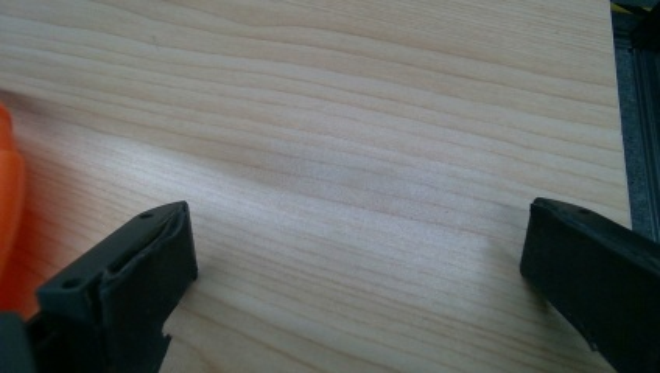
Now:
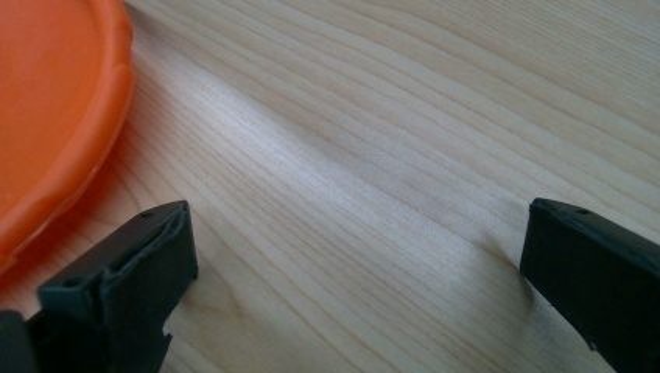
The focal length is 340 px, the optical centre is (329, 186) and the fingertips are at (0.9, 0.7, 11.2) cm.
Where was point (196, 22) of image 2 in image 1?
[86, 89]
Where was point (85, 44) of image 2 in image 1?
out of view
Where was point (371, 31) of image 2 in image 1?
[268, 52]
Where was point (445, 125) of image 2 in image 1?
[365, 119]
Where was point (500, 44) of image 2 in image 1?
[391, 32]
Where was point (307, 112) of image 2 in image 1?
[228, 146]
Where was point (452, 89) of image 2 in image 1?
[360, 84]
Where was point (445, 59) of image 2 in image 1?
[347, 59]
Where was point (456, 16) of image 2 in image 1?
[344, 17]
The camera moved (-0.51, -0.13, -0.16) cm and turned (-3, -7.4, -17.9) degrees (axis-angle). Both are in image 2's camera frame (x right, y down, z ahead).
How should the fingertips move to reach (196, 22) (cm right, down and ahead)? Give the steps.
In image 1: (86, 89)
Lens distortion: small, but there's too little parallax to triangulate reliably
Depth ~ 13.7 cm
Right of the camera = (x - centre x) * depth / focal length = (196 - 329) * 13.7 / 340 = -5.4 cm
Down from the camera = (y - centre y) * depth / focal length = (22 - 186) * 13.7 / 340 = -6.6 cm
Offset = (right, down, depth) - fingertips = (-5.4, -6.6, 13.7) - (0.9, 0.7, 11.2) = (-6.3, -7.3, 2.5) cm
Is that point where the fingertips would close? no
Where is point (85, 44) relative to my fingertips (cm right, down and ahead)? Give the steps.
In image 1: out of view, so can't triangulate
Depth ~ 12.7 cm
Right of the camera = (x - centre x) * depth / focal length = (85 - 329) * 12.7 / 340 = -9.1 cm
Down from the camera = (y - centre y) * depth / focal length = (44 - 186) * 12.7 / 340 = -5.3 cm
Offset = (right, down, depth) - fingertips = (-9.1, -5.3, 12.7) - (0.9, 0.7, 11.2) = (-10.0, -6.0, 1.5) cm
Is that point where the fingertips would close? no
